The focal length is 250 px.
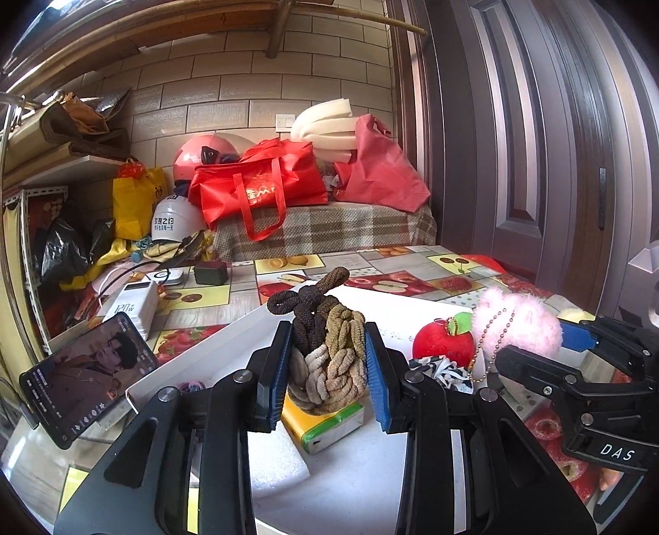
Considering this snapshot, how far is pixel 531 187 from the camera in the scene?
23.37 inches

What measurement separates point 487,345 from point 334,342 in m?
0.09

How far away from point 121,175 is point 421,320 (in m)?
0.90

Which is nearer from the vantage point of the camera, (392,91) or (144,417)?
(144,417)

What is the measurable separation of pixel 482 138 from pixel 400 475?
1055mm

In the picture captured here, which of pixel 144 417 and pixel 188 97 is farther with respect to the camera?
pixel 188 97

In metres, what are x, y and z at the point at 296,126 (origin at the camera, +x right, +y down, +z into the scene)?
(-0.099, -0.479, 0.752)

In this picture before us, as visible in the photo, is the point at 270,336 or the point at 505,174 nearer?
the point at 270,336

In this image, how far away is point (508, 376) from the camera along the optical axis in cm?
10.2

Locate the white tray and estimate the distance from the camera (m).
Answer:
[198,354], 0.211 m

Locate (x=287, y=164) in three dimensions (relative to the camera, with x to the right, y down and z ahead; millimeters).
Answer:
(-109, -301, 677)

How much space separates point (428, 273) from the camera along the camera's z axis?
0.53 meters

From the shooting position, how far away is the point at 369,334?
10.4cm

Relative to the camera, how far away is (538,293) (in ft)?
1.27

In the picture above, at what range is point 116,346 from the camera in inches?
7.09

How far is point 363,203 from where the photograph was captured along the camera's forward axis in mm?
797

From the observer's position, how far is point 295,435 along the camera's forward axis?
15.1 cm

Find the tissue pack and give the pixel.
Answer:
(330, 424)

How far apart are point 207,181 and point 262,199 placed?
17.9cm
